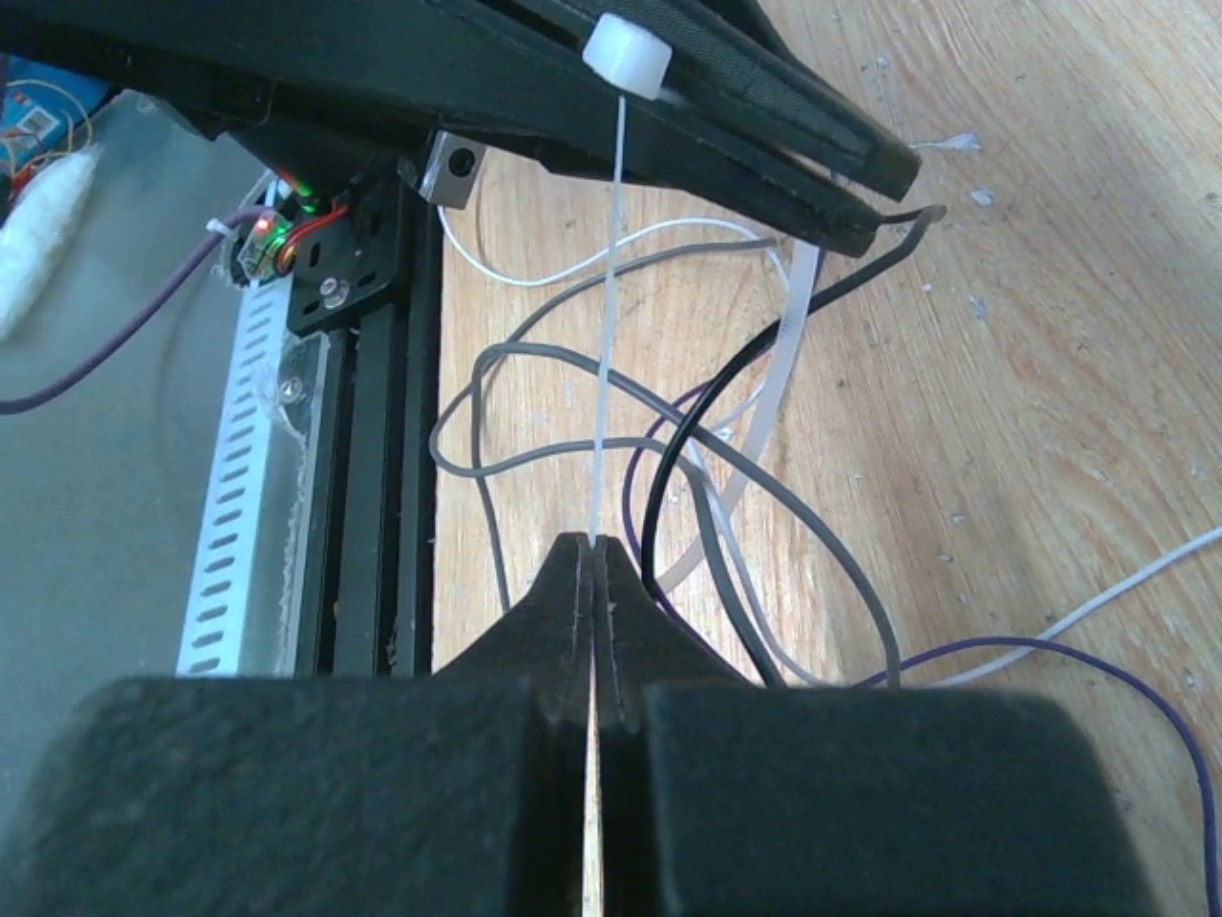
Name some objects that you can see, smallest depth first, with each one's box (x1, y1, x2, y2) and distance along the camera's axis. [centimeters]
1. white cable: [689, 449, 831, 686]; 22.6 cm
2. white cable: [659, 241, 821, 592]; 24.6 cm
3. white perforated strip: [178, 279, 292, 676]; 32.0 cm
4. purple cable: [0, 206, 265, 416]; 50.5 cm

